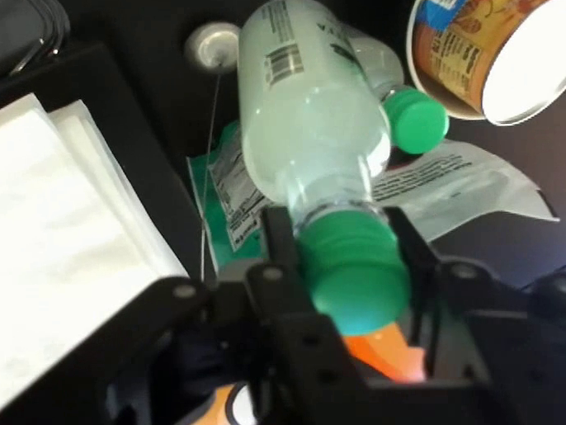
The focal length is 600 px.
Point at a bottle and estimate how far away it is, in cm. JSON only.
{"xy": [317, 148], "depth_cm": 18.8}
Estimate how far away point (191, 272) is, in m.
0.416
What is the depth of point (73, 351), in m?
0.102
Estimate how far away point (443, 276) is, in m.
0.126
